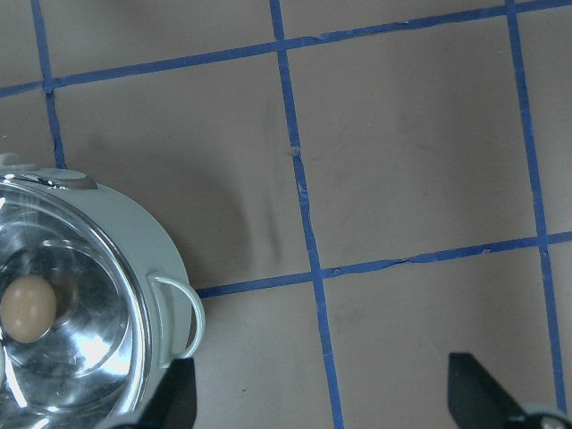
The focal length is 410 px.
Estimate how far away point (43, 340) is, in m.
0.38
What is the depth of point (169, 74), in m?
0.42
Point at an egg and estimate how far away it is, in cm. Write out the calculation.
Location: (29, 304)
Edges: (28, 275), (28, 342)
Apparent size = 342 - 275 = 67 px
True size: about 5.8 cm
Distance from the camera = focal length * true size / apparent size = 410 * 5.8 / 67 = 35.5 cm
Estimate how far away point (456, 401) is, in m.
0.14
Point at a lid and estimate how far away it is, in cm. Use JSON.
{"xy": [72, 340], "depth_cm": 38.5}
